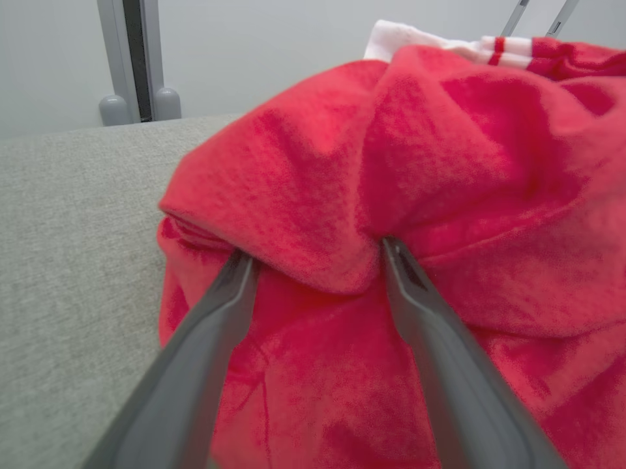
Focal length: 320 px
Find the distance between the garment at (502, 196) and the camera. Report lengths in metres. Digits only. 0.090
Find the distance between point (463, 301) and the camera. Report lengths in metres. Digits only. 0.096
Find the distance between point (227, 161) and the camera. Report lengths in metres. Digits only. 0.094
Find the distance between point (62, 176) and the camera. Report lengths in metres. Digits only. 0.188
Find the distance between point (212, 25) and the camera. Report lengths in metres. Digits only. 0.519
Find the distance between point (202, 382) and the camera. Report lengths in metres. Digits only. 0.067
